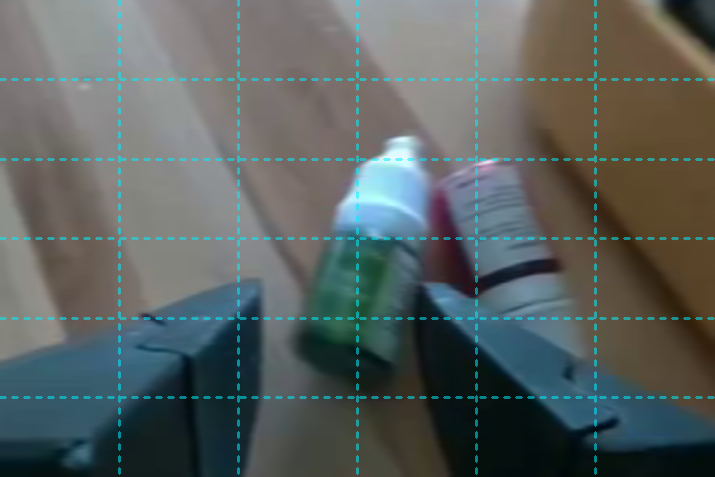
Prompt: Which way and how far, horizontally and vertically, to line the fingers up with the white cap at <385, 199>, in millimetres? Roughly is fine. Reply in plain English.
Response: 7 mm right and 17 mm up to line up with the white cap at <385, 199>.

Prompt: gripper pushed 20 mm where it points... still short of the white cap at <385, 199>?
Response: no

